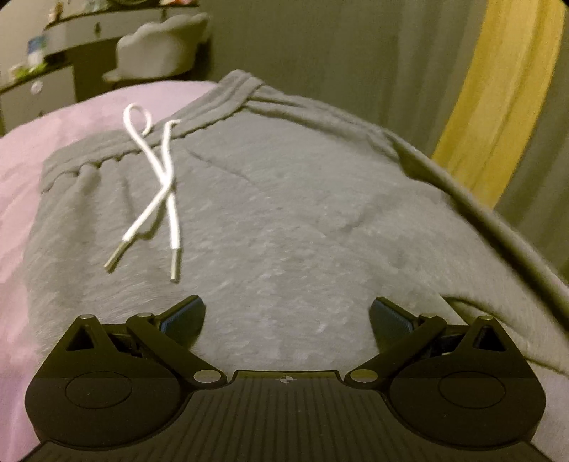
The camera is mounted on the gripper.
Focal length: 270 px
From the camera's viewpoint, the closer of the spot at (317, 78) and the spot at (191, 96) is the spot at (191, 96).
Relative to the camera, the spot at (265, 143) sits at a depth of 264 millimeters.
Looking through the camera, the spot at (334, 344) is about 131 millimeters away.
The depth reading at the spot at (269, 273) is 157 millimeters.
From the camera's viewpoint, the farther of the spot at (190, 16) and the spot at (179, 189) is the spot at (190, 16).
